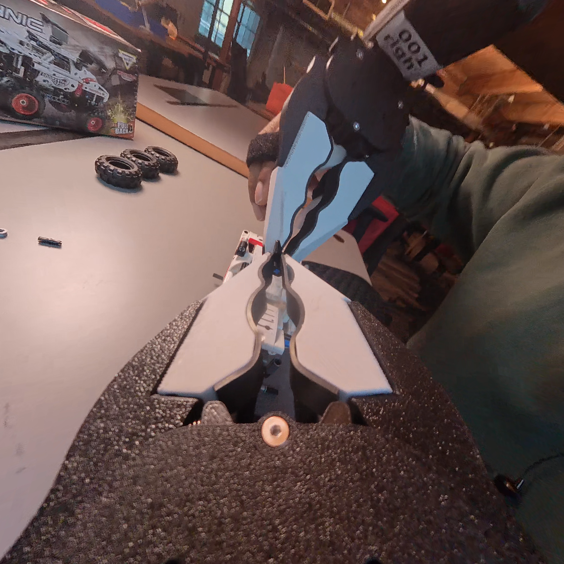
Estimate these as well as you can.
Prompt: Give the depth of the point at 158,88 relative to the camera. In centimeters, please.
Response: 72.9 centimeters

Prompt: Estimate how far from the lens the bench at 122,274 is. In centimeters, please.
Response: 23.8 centimeters

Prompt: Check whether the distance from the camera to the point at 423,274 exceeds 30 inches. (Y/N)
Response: Y

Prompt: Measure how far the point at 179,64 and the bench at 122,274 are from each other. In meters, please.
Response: 4.501 meters

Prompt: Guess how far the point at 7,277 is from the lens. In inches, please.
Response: 7.4 inches

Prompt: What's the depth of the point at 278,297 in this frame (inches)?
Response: 7.8 inches

